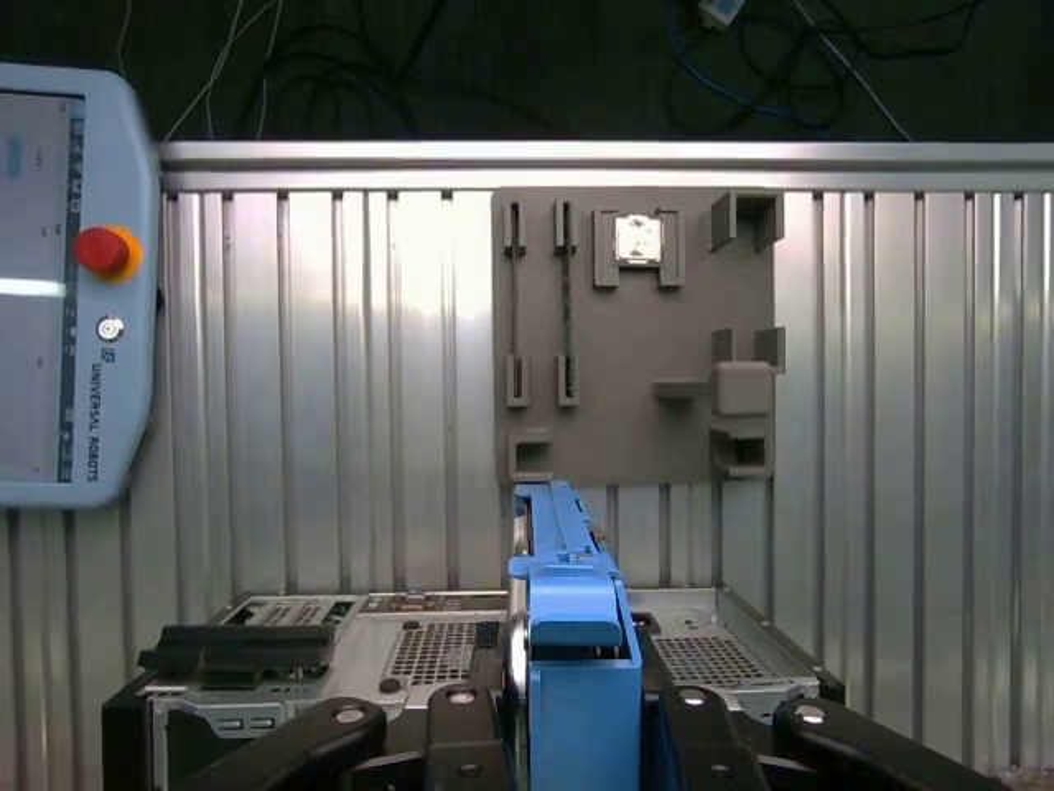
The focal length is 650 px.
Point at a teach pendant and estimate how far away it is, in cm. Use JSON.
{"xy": [66, 280], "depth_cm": 43.7}
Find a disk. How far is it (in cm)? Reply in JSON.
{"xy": [568, 577], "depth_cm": 12.7}
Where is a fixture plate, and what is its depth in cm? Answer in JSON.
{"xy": [634, 330], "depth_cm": 47.7}
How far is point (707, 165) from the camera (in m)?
0.484
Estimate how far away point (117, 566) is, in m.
0.475
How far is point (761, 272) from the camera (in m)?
0.482
